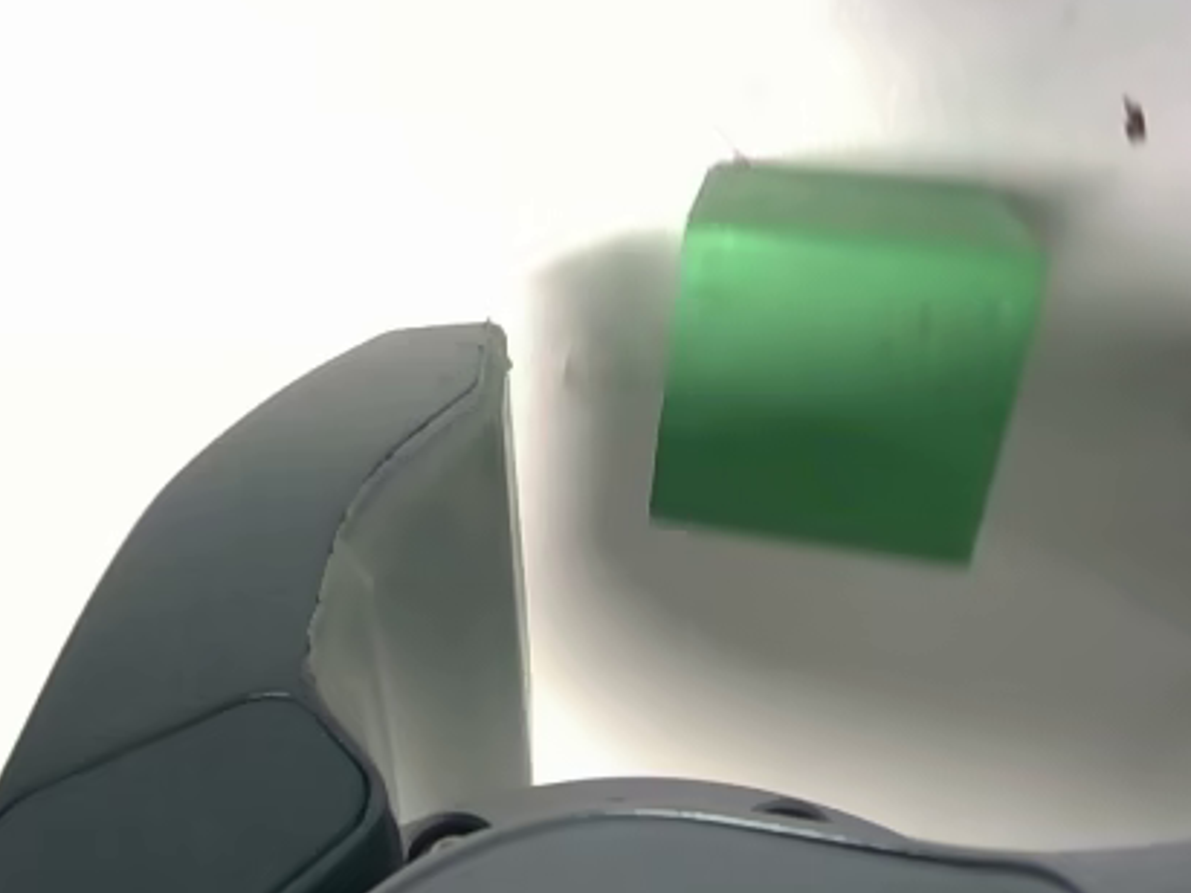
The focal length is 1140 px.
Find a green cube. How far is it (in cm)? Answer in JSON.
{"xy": [859, 314], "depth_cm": 13.0}
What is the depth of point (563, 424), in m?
0.187
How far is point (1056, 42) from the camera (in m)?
0.147
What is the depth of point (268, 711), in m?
0.074
